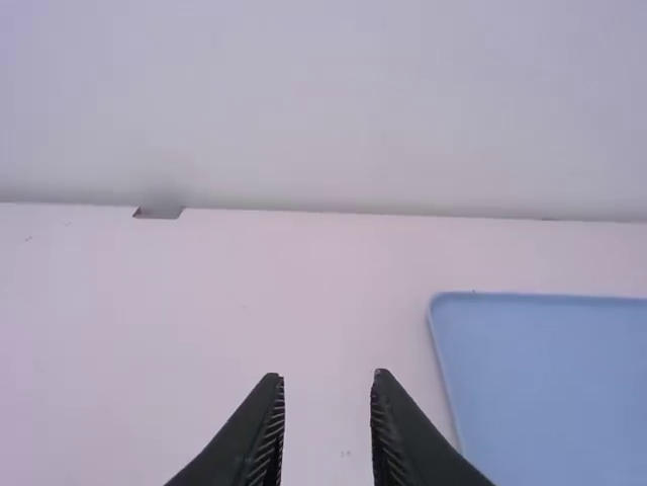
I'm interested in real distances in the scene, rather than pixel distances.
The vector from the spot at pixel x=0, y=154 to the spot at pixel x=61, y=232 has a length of 169 mm.
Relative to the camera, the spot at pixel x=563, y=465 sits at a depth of 289 mm.
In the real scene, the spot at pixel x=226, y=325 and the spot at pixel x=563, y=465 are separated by 305 mm, point to point.
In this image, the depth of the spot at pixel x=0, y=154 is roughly 564 mm.
